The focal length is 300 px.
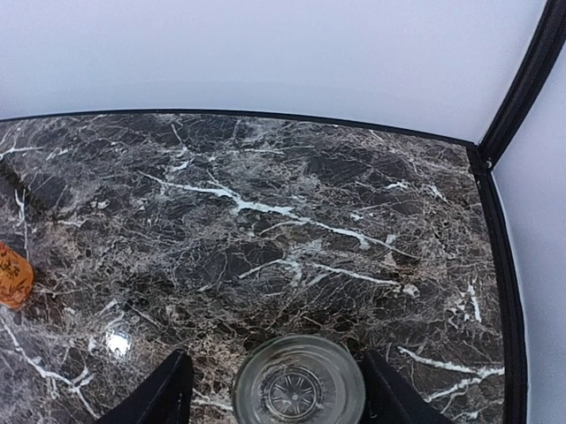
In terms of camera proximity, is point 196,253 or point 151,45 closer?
point 196,253

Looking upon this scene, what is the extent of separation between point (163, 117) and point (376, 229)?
0.329 metres

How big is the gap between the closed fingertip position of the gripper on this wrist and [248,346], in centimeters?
15.4

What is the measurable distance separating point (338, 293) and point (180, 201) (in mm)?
189

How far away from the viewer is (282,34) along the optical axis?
0.321 meters

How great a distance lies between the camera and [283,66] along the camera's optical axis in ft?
1.178

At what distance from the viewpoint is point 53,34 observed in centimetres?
33.1

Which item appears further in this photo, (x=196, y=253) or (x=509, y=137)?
(x=509, y=137)

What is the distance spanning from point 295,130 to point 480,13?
280mm

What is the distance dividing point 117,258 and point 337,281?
0.220 metres

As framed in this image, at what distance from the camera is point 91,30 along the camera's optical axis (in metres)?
0.330

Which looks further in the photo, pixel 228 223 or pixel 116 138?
pixel 116 138

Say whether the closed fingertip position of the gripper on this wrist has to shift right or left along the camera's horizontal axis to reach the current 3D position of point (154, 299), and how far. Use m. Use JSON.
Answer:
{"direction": "left", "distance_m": 0.112}

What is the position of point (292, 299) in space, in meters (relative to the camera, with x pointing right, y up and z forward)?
(0.015, -0.076, 0.257)

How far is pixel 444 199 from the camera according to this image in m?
0.312

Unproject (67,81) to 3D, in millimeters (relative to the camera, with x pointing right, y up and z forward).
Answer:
(-361, 229, 409)

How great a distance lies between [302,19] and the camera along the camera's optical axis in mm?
302

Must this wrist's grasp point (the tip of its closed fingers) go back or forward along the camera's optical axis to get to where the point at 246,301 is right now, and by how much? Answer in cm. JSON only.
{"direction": "forward", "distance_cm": 16.3}

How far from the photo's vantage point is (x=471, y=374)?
0.205 meters

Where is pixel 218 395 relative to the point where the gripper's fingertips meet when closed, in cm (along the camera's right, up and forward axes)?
(-4.5, -9.5, 11.8)

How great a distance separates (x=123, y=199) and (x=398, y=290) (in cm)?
31.1

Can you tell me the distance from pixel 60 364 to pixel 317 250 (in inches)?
11.02

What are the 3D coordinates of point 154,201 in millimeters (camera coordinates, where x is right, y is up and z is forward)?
(-135, 12, 322)

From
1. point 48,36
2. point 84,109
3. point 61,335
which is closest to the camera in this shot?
point 61,335

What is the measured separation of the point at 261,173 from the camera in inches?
13.32

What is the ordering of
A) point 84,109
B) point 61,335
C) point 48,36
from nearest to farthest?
1. point 61,335
2. point 48,36
3. point 84,109

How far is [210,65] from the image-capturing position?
1.218 feet
